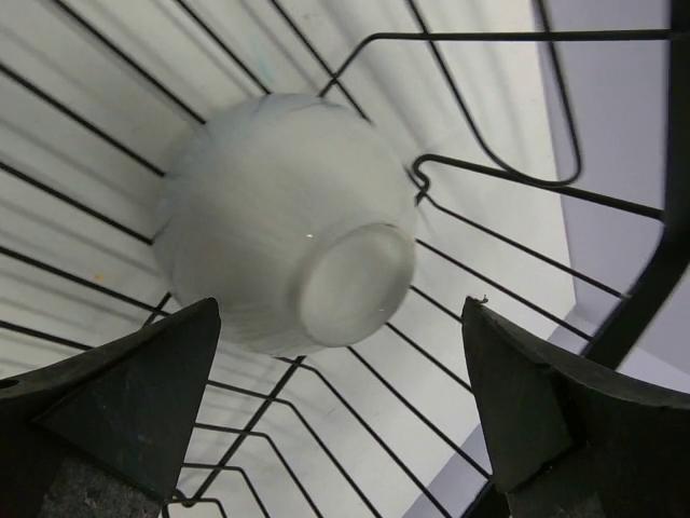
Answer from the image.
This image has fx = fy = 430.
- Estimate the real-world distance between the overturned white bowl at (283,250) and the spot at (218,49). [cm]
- That's roughly 9.4 cm.
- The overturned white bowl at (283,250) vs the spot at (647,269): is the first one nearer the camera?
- Yes.
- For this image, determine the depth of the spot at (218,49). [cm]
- Approximately 17.3 cm.
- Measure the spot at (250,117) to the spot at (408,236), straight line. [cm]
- My estimate is 7.5 cm.
